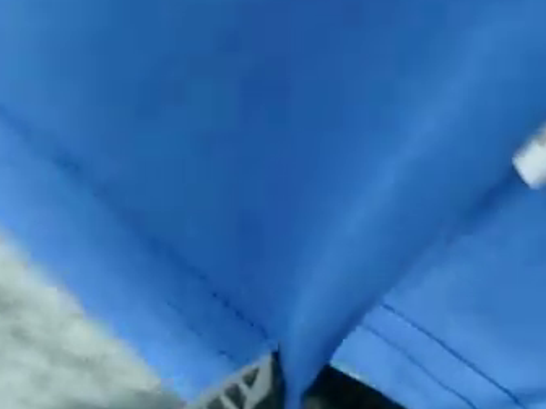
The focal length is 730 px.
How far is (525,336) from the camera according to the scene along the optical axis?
142mm

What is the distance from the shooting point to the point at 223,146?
14.3cm

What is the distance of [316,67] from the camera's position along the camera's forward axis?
136mm

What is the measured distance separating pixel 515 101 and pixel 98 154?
0.083 metres

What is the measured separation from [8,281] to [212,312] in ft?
0.157

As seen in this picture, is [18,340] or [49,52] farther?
[18,340]

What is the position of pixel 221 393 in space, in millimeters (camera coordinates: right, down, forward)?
(-8, 30, 116)

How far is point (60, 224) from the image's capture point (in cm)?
16.2

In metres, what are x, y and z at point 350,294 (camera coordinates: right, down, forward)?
(0.015, 0.017, 0.141)

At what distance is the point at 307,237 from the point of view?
14.3cm

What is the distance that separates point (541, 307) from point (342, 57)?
2.44 inches

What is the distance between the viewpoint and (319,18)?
13.4cm

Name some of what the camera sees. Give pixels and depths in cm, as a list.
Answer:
- blue shirt [359,85]: 13.5 cm

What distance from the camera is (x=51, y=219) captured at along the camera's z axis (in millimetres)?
162

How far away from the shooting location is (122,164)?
0.153 metres

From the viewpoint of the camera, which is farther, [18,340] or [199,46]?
[18,340]

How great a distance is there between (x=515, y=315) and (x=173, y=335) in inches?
2.81
